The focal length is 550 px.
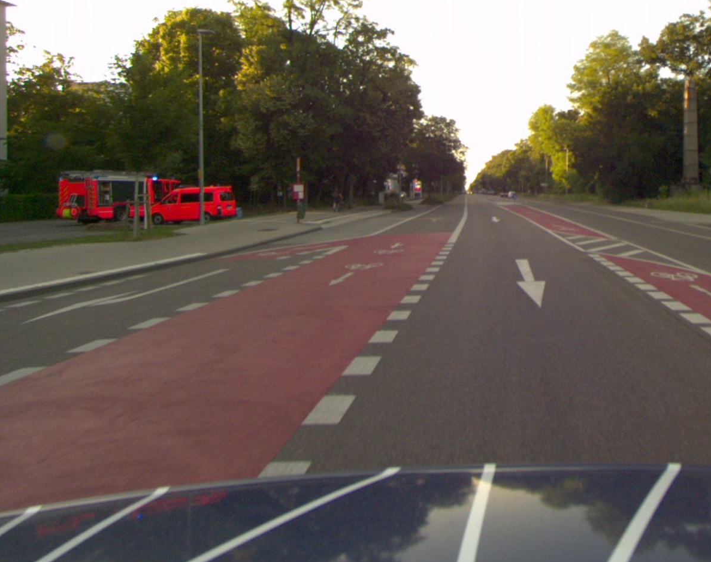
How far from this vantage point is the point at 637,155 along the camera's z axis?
44.2m

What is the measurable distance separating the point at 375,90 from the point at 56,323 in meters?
37.0

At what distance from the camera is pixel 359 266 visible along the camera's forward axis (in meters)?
13.1

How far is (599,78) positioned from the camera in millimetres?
55271

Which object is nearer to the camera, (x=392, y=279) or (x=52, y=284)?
(x=392, y=279)

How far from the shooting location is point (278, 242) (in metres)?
20.9

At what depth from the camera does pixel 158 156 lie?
20697 mm

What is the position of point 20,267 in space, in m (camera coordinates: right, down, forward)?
(-7.41, -0.49, 15.10)

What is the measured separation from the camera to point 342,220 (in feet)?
100

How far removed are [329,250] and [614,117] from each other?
4358cm

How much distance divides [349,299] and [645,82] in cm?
5265

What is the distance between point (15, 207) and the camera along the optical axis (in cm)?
4247

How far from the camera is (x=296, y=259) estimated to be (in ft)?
50.9

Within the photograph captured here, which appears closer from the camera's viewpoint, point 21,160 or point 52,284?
point 52,284

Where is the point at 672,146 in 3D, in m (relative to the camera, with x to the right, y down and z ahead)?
(29.66, -12.19, 44.82)

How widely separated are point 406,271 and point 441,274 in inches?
38.9

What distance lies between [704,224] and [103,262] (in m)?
23.8

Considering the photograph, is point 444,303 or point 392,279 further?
point 392,279

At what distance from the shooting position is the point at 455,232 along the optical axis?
20900 mm

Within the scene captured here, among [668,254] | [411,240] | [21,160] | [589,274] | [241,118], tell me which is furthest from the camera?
[21,160]

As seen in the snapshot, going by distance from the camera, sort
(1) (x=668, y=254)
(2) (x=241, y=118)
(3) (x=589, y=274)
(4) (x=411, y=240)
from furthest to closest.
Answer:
(2) (x=241, y=118) → (4) (x=411, y=240) → (1) (x=668, y=254) → (3) (x=589, y=274)

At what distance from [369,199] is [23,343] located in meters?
55.9

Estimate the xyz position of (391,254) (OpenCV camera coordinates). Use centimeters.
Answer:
(109, -72, 1508)
